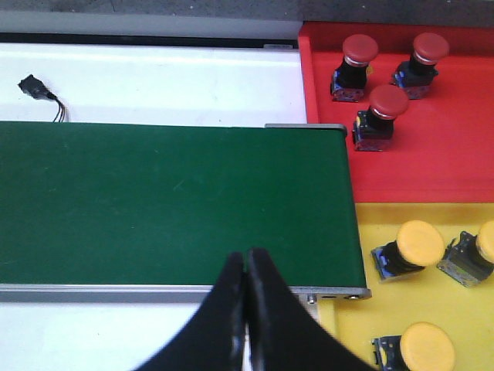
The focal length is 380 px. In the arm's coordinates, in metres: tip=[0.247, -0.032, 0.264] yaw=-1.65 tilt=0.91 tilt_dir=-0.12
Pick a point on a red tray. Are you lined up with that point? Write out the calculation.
Red tray: pixel (438, 160)
Spot straight below the gripper: (240, 364)
Gap right in the picture ≈ 0.223 m
Gap up in the picture ≈ 0.202 m
Picture right, in the arm's axes = (cos(yaw), sin(yaw)) = (cos(-1.65), sin(-1.65)) = (-0.079, -0.997)
Picture up, in the arm's axes = (-sin(yaw), cos(yaw)) = (0.997, -0.079)
Move = gap right × picture right + gap up × picture up = 0.223 × (-0.079, -0.997) + 0.202 × (0.997, -0.079) = (0.184, -0.238) m
New position = tip + move = (0.247, -0.032) + (0.184, -0.238) = (0.431, -0.270) m
Distance to move = √(0.184² + (-0.238)²) = 0.301 m
Lined up (within 0.02 m)? 0.301 ≥ 0.02, so no
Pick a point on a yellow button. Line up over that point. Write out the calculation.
Yellow button: pixel (426, 347)
Spot straight below the gripper: (240, 364)
Gap right in the picture ≈ 0.130 m
Gap up in the picture ≈ 0.002 m
Picture right, in the arm's axes = (cos(yaw), sin(yaw)) = (cos(-1.65), sin(-1.65)) = (-0.079, -0.997)
Picture up, in the arm's axes = (-sin(yaw), cos(yaw)) = (0.997, -0.079)
Move = gap right × picture right + gap up × picture up = 0.130 × (-0.079, -0.997) + 0.002 × (0.997, -0.079) = (-0.008, -0.130) m
New position = tip + move = (0.247, -0.032) + (-0.008, -0.130) = (0.239, -0.162) m
Distance to move = √((-0.008)² + (-0.130)²) = 0.130 m
Lined up before moving (within 0.02 m)? 0.130 ≥ 0.02, so no
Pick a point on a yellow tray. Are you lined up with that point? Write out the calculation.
Yellow tray: pixel (429, 297)
Spot straight below the gripper: (240, 364)
Gap right in the picture ≈ 0.178 m
Gap up in the picture ≈ 0.054 m
Picture right, in the arm's axes = (cos(yaw), sin(yaw)) = (cos(-1.65), sin(-1.65)) = (-0.079, -0.997)
Picture up, in the arm's axes = (-sin(yaw), cos(yaw)) = (0.997, -0.079)
Move = gap right × picture right + gap up × picture up = 0.178 × (-0.079, -0.997) + 0.054 × (0.997, -0.079) = (0.040, -0.182) m
New position = tip + move = (0.247, -0.032) + (0.040, -0.182) = (0.287, -0.214) m
Distance to move = √(0.040² + (-0.182)²) = 0.186 m
Lined up (within 0.02 m)? 0.186 ≥ 0.02, so no
